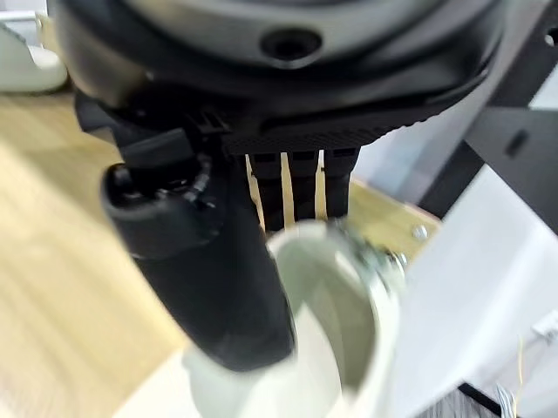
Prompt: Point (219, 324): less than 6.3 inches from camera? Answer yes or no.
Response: Yes.

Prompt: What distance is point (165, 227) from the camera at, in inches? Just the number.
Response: 2.2

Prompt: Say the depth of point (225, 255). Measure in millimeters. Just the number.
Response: 64

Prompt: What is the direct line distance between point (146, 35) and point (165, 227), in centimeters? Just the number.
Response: 3.4

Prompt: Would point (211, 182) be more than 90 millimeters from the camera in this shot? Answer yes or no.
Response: No.

